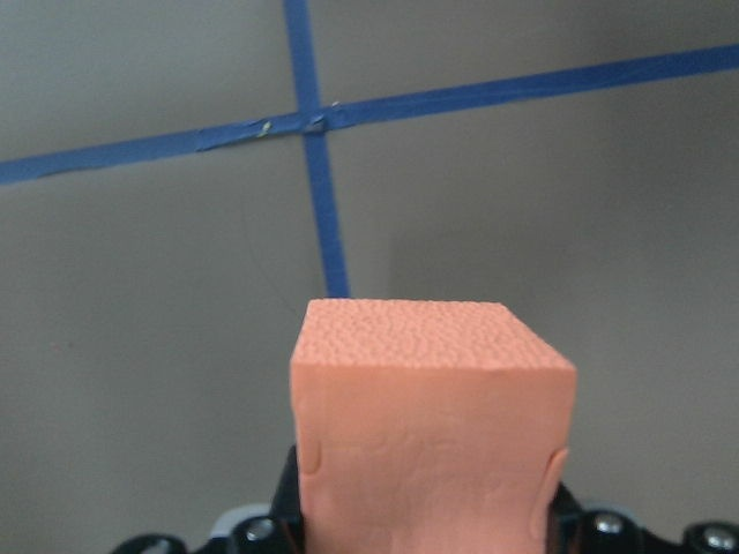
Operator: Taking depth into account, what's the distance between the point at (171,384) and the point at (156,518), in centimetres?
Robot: 6.3 centimetres.
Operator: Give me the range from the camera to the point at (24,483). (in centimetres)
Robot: 24.6 centimetres.
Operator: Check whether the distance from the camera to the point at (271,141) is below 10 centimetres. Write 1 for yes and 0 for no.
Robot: 0
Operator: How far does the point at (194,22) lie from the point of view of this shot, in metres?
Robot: 0.226 metres.
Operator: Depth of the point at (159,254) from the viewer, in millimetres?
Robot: 235 millimetres.
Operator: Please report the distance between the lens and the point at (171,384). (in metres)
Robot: 0.239 metres.
